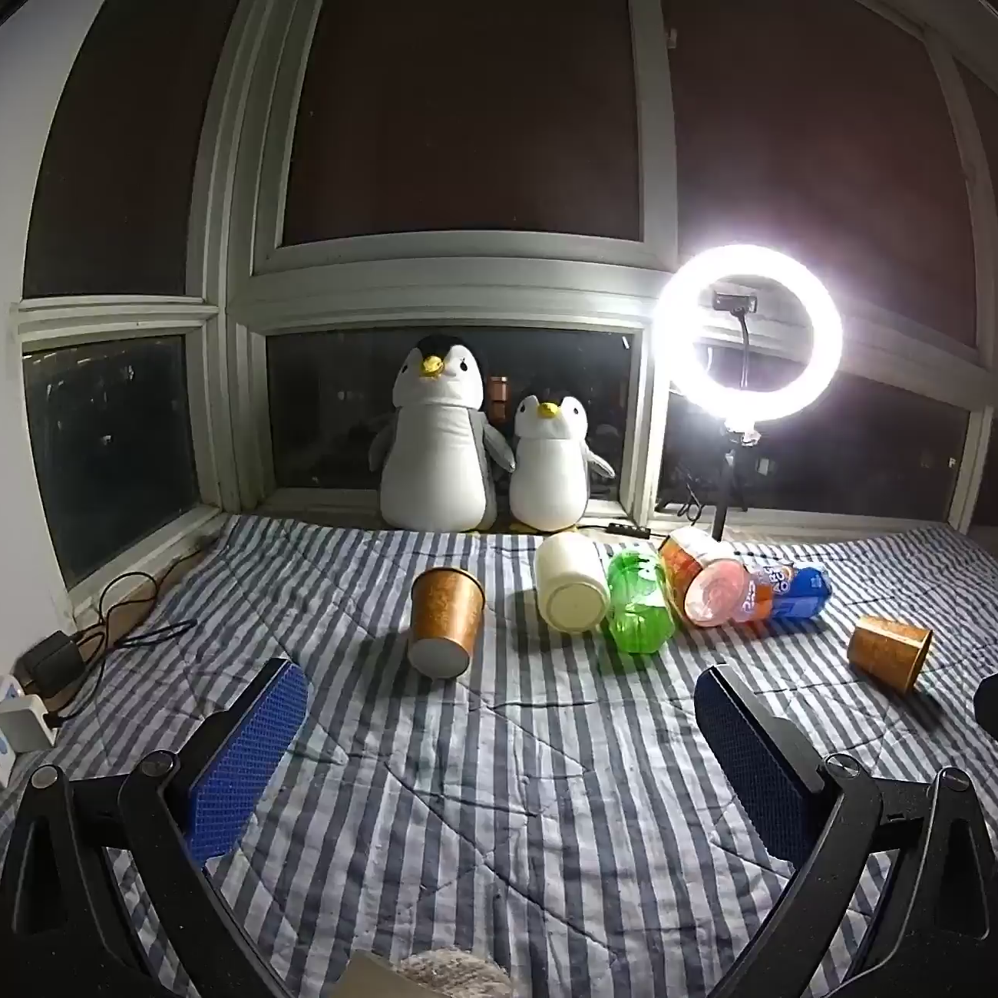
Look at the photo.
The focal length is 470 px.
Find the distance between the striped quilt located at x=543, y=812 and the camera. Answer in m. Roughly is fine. 0.27 metres
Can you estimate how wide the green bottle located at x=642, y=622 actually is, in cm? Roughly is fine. 5 centimetres
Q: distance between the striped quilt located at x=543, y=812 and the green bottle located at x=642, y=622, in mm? 210 millimetres
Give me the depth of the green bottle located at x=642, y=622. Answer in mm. 427 millimetres
